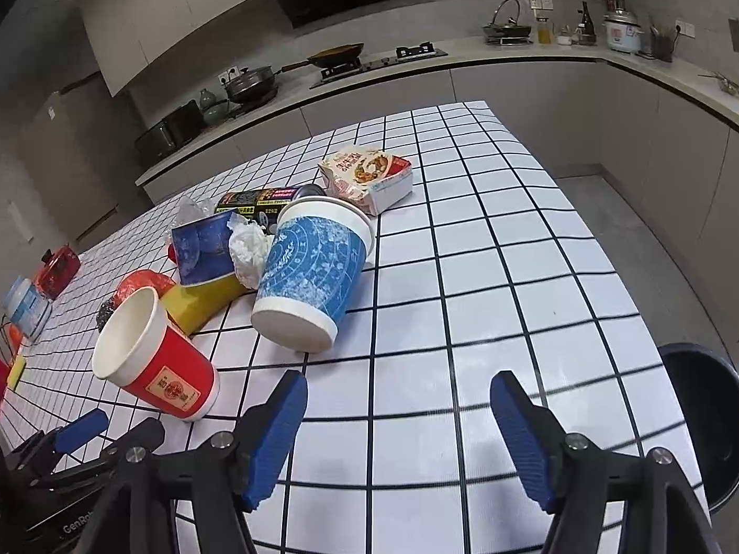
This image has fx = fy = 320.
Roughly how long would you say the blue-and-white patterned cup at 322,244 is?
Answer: Around 0.100 m
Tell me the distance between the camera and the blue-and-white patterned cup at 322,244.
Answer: Around 0.186 m
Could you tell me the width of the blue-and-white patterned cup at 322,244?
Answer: Around 0.057 m
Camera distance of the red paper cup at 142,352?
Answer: Around 0.133 m
